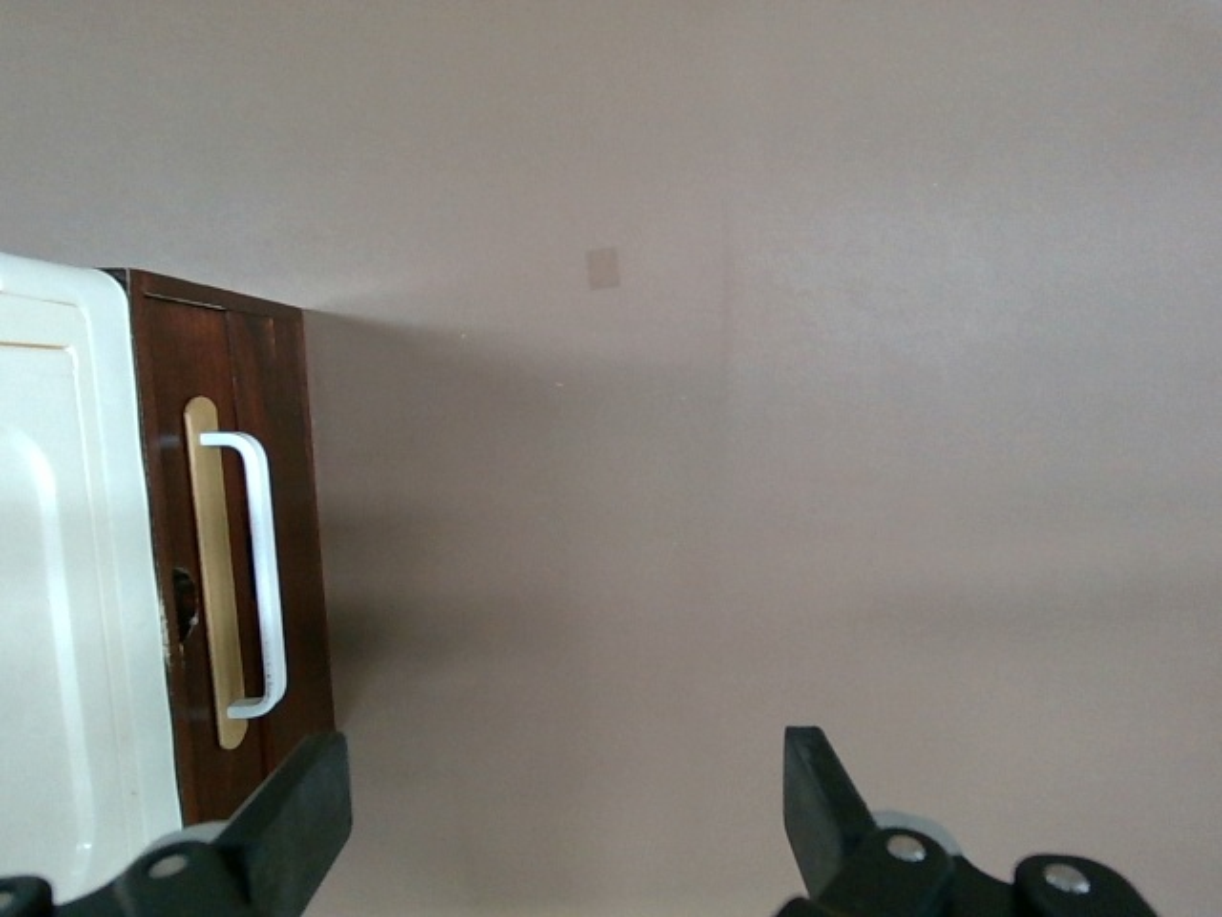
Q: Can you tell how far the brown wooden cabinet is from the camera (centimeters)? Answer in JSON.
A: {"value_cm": 47.5}
